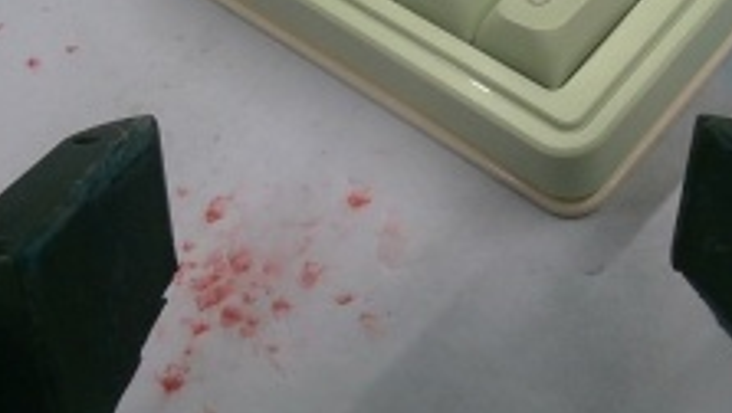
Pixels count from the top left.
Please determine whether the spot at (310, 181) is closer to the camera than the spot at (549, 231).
No.
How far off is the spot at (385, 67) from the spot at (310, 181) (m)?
Taking depth into account, the spot at (310, 181) and the spot at (385, 67) are 0.030 m apart.
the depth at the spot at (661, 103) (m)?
The range from the camera to the spot at (661, 103) is 0.121 m.
